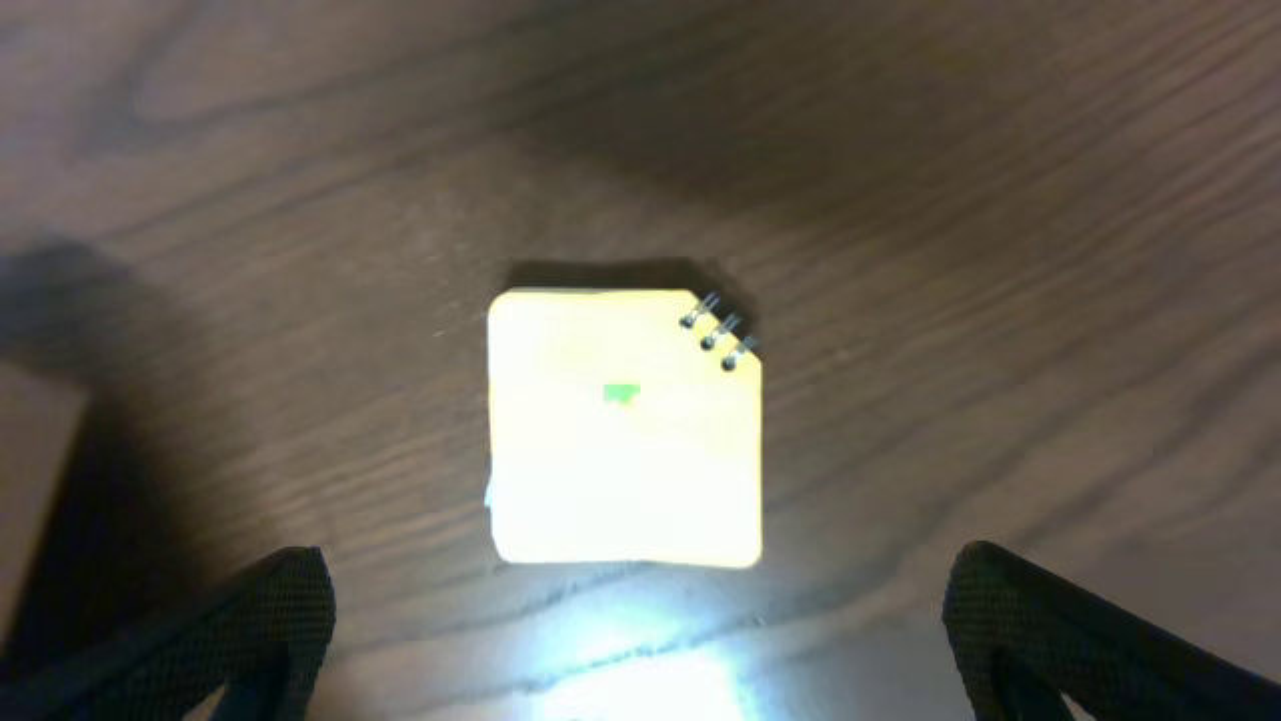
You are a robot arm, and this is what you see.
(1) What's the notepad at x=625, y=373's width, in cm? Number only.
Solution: 7.8
